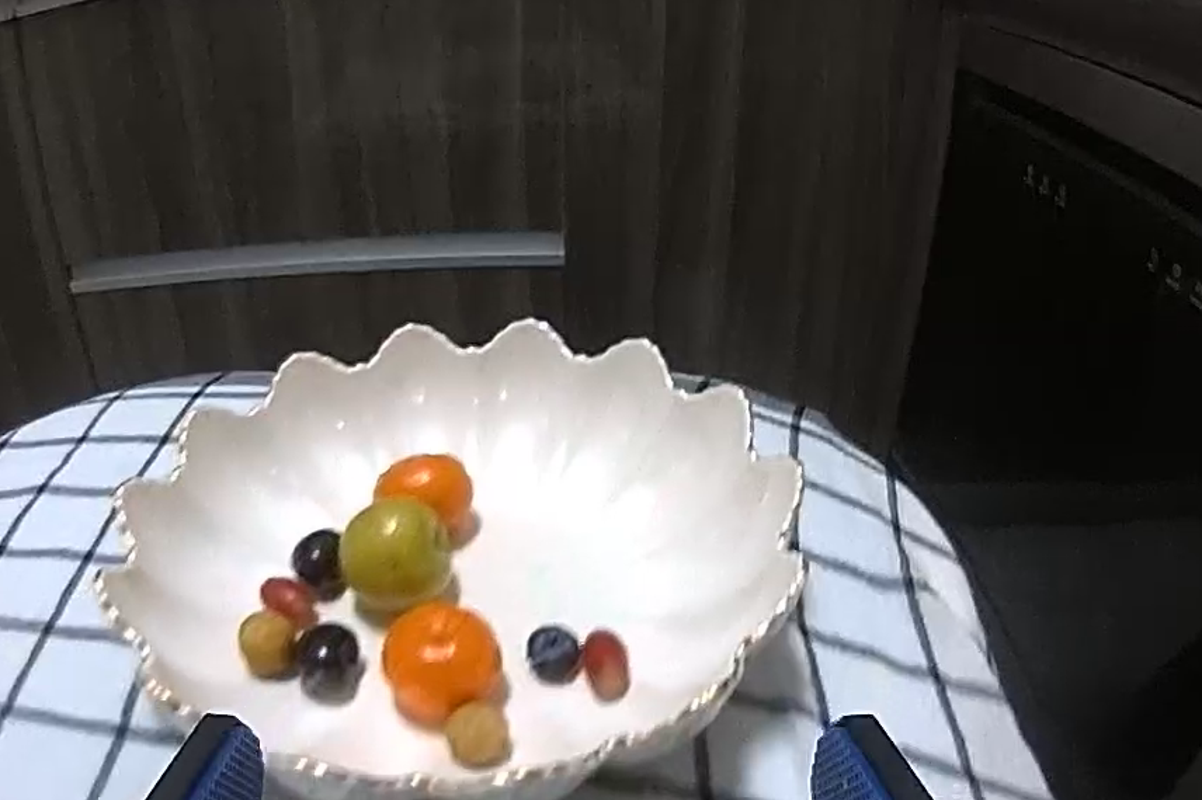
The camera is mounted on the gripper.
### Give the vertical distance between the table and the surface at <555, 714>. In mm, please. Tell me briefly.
It's 0 mm up.

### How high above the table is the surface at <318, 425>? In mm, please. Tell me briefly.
It's 34 mm up.

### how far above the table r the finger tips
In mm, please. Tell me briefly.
The tips are 161 mm up.

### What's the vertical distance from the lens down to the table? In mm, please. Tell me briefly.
It's 268 mm up.

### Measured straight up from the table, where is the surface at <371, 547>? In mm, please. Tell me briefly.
It's 40 mm up.

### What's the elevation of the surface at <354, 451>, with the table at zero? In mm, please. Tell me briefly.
Its height is 20 mm.

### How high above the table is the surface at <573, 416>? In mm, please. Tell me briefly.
Its height is 31 mm.

